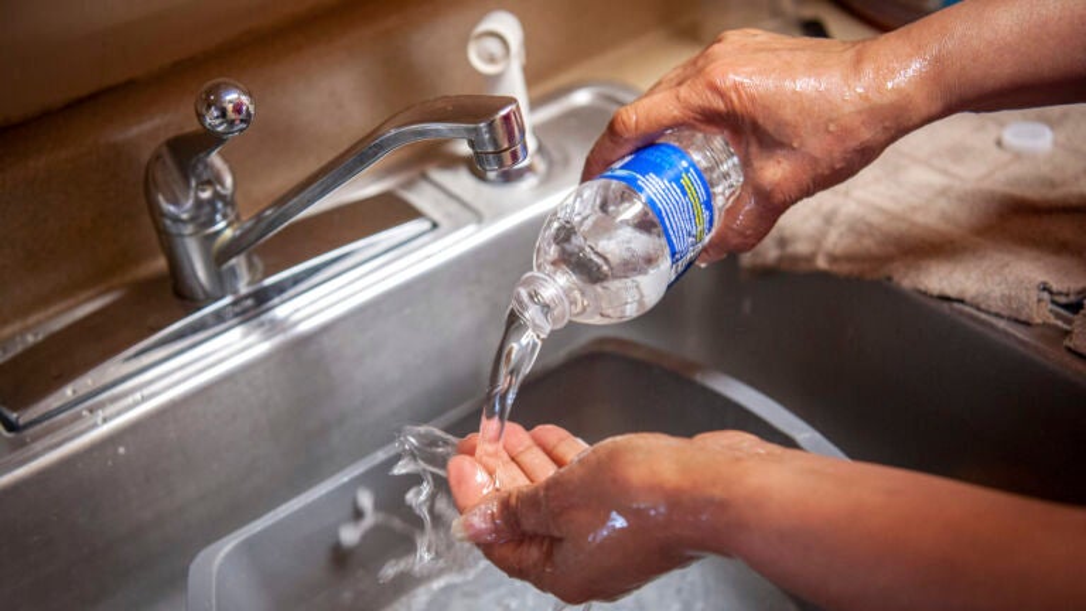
Would the clear plastic bottle at (628, 232) go between two walls 90 mm apart? Return a boolean.
true

What depth does the camera see the clear plastic bottle at (628, 232) at? No need to be exact.
825 mm

